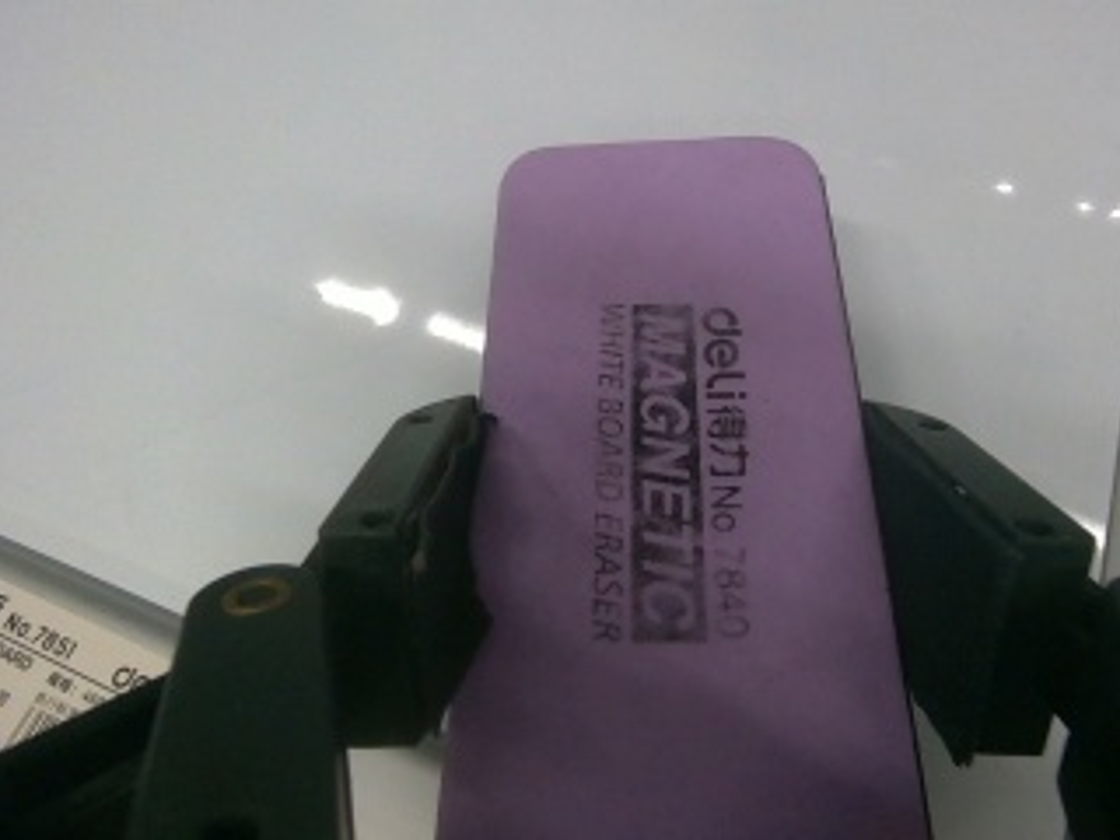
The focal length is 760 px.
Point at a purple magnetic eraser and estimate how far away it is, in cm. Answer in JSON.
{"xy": [680, 708], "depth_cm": 7.7}
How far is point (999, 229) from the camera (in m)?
0.143
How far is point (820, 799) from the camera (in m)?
0.072
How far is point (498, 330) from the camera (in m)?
0.094
